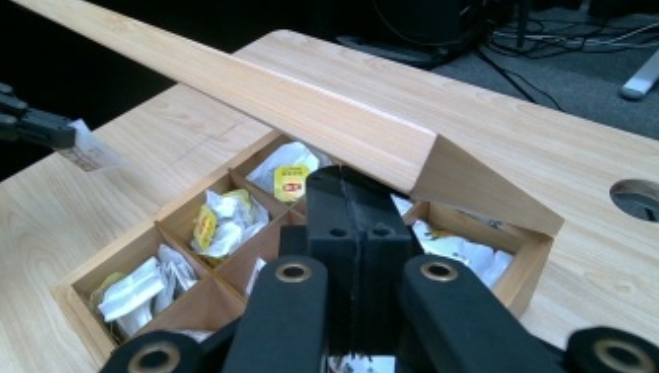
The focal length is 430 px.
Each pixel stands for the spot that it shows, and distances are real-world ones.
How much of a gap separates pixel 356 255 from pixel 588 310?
29.8cm

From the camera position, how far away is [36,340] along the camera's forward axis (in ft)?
1.09

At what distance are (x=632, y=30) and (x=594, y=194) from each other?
1939 millimetres

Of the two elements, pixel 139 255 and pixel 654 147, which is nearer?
pixel 139 255

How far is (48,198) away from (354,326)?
489mm

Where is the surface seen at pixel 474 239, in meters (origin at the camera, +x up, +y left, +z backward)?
(-0.034, -0.092, -0.282)

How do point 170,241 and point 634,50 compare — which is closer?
point 170,241

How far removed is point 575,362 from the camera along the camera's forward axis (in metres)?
0.06

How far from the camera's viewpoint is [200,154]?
1.573ft

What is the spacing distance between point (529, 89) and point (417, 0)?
21.51 inches

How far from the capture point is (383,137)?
0.08 meters

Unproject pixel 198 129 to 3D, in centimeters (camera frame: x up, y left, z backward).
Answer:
(7.0, 16.1, -51.7)

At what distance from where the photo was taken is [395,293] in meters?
0.08

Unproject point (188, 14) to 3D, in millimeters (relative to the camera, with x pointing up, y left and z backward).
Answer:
(481, 395, -1160)

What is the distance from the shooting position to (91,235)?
0.41 metres

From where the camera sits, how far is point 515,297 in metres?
0.25

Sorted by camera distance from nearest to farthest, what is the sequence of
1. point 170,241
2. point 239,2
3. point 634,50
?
point 170,241
point 239,2
point 634,50

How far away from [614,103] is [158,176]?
1611mm

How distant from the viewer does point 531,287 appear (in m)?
0.28

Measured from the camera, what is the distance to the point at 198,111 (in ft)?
1.79

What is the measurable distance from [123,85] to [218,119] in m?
0.69

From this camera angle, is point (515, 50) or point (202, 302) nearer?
point (202, 302)

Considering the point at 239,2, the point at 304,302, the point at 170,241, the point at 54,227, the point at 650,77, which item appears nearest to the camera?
the point at 304,302
